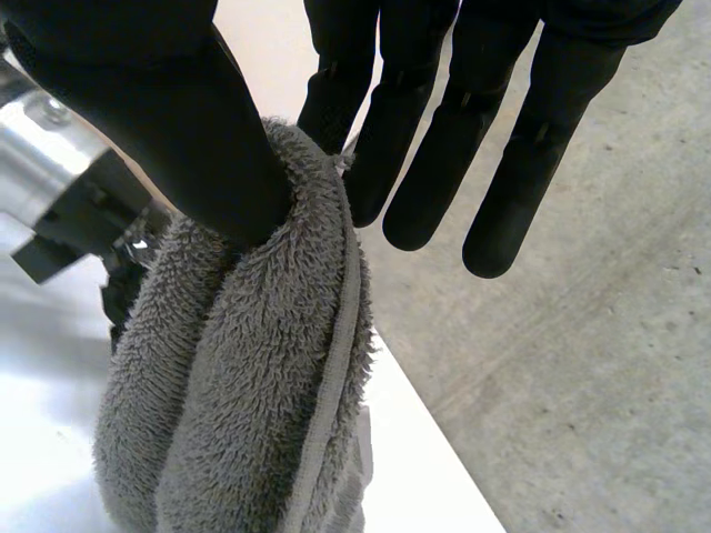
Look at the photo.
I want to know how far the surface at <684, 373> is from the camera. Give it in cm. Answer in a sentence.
In this image, the depth of the surface at <684, 373> is roughly 54.8cm.
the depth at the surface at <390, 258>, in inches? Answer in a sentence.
The surface at <390, 258> appears at a camera distance of 34.1in.
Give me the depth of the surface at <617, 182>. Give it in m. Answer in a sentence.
Seen from the camera, the surface at <617, 182> lies at a depth of 0.650m.
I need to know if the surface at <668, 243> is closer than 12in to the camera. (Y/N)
N
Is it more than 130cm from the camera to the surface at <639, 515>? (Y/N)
N
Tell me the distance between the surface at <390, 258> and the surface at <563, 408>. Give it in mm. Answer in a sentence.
Between the surface at <390, 258> and the surface at <563, 408>, the distance is 398mm.
